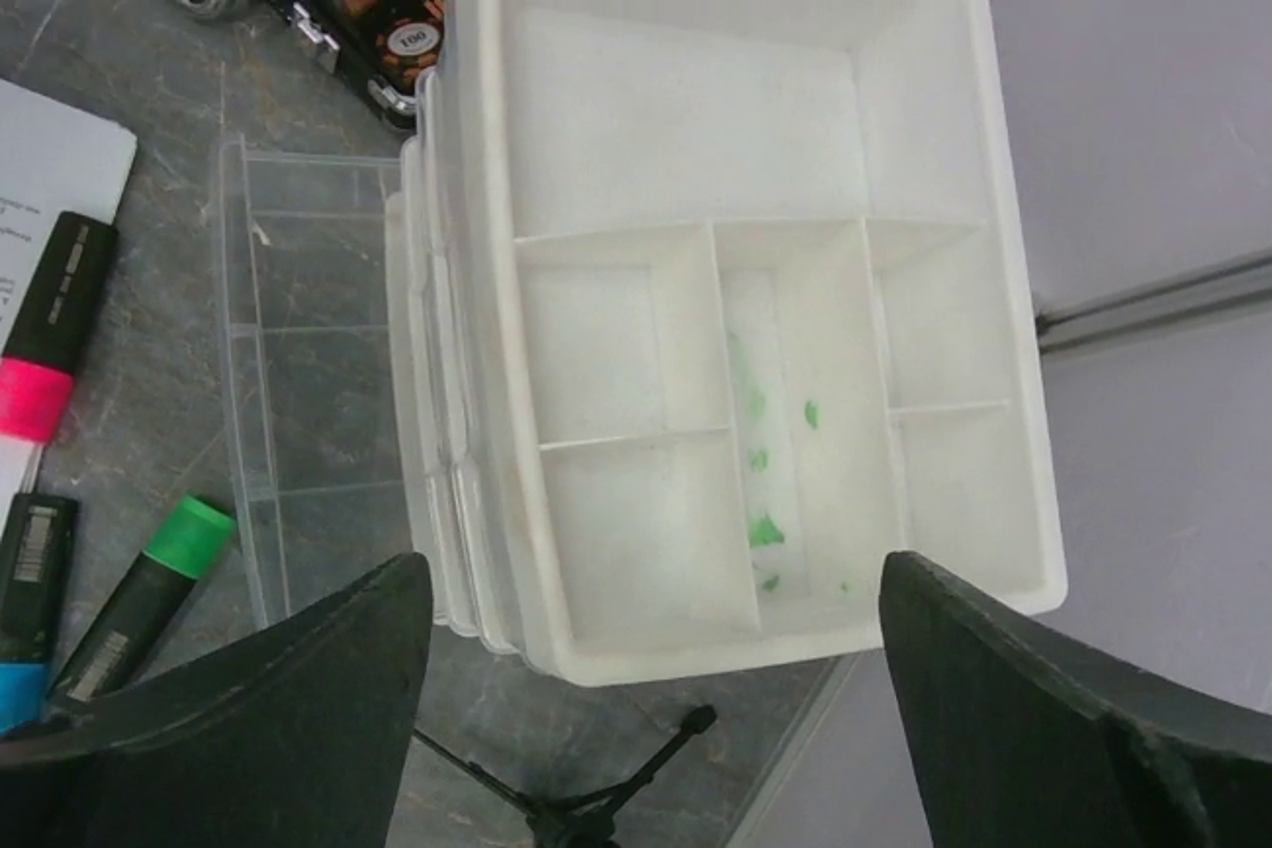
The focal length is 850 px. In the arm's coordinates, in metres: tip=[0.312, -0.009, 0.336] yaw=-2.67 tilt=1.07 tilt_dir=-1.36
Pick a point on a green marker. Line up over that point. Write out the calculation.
Green marker: at (177, 559)
Where the gripper would land: (393, 572)
Gap right in the image ≈ -0.099 m
Gap up in the image ≈ 0.006 m
Image right, in the arm's axes = (cos(yaw), sin(yaw)) = (cos(-2.67), sin(-2.67)) = (-0.891, -0.454)
Image up, in the arm's axes = (-sin(yaw), cos(yaw)) = (0.454, -0.891)
Move = gap right × image right + gap up × image up = -0.099 × (-0.891, -0.454) + 0.006 × (0.454, -0.891) = (0.091, 0.040) m
Goal = tip + move = (0.312, -0.009) + (0.091, 0.040) = (0.403, 0.031) m
Distance to move = √(0.091² + 0.040²) = 0.099 m
Lined up before moving (within 0.02 m)? 0.099 ≥ 0.02, so no
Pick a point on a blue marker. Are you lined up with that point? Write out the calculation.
Blue marker: at (14, 637)
Where the gripper would land: (393, 572)
Gap right in the image ≈ -0.159 m
Gap up in the image ≈ -0.028 m
Image right, in the arm's axes = (cos(yaw), sin(yaw)) = (cos(-2.67), sin(-2.67)) = (-0.891, -0.454)
Image up, in the arm's axes = (-sin(yaw), cos(yaw)) = (0.454, -0.891)
Move = gap right × image right + gap up × image up = -0.159 × (-0.891, -0.454) + (-0.028) × (0.454, -0.891) = (0.129, 0.097) m
Goal = tip + move = (0.312, -0.009) + (0.129, 0.097) = (0.441, 0.088) m
Distance to move = √(0.129² + 0.097²) = 0.161 m
Lined up (within 0.02 m)? 0.161 ≥ 0.02, so no
